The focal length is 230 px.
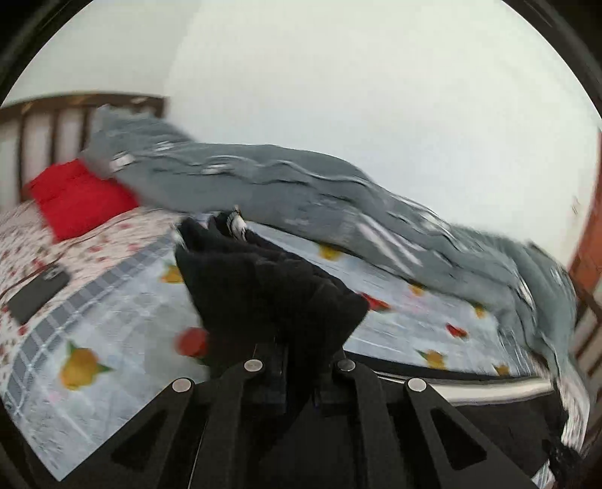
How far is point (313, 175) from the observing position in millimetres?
553

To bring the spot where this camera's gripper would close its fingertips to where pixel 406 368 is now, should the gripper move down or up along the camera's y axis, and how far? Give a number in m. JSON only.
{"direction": "down", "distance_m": 0.128}

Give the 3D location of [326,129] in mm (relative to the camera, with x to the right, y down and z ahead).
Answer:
(96, -442, 689)

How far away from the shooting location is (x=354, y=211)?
51.3cm

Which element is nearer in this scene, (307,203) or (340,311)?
(340,311)

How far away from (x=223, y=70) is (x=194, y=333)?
0.935 metres

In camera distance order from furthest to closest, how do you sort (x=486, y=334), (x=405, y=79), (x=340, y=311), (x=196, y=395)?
(x=405, y=79)
(x=486, y=334)
(x=340, y=311)
(x=196, y=395)

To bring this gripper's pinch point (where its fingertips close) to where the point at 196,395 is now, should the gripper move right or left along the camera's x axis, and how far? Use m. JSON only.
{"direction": "left", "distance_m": 0.034}

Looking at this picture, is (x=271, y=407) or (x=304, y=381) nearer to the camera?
(x=271, y=407)

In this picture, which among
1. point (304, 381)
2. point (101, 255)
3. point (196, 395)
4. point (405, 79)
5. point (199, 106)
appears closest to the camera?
point (196, 395)

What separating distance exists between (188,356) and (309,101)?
2.616 feet

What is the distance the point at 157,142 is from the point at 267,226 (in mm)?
451

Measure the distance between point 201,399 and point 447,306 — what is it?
0.615m

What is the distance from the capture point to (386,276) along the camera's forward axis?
0.516 meters

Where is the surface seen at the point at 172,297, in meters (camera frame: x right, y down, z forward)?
(-0.185, 0.055, 0.306)

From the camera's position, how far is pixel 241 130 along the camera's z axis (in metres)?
0.750

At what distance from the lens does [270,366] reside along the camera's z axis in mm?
84

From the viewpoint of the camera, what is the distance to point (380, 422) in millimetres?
49

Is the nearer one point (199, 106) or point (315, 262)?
point (315, 262)

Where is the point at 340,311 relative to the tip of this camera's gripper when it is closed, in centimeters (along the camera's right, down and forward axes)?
(2.2, -0.9, -1.4)

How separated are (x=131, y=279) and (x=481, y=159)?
41.13 inches

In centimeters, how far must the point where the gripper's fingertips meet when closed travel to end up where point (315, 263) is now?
36.9

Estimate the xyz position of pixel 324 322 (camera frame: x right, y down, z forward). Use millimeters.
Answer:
(14, 31, 113)

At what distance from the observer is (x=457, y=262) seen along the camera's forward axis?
0.481 metres

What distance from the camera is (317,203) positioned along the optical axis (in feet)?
1.780

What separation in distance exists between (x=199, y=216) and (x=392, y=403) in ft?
1.773

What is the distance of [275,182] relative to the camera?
0.556 meters
